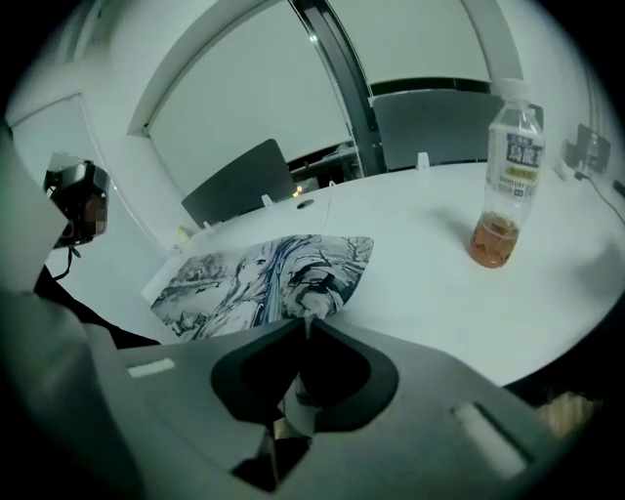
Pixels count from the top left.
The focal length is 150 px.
Which one is deeper in the image, the desk mat located at x=263, y=278 or the spot at pixel x=252, y=312?
The desk mat located at x=263, y=278 is more distant.
Which one is deeper in the image, the counter located at x=420, y=293 or the spot at pixel x=384, y=207?
The spot at pixel x=384, y=207 is more distant.
Which one is deeper in the image, the spot at pixel x=182, y=309 or the spot at pixel x=217, y=132?
The spot at pixel x=217, y=132 is more distant.
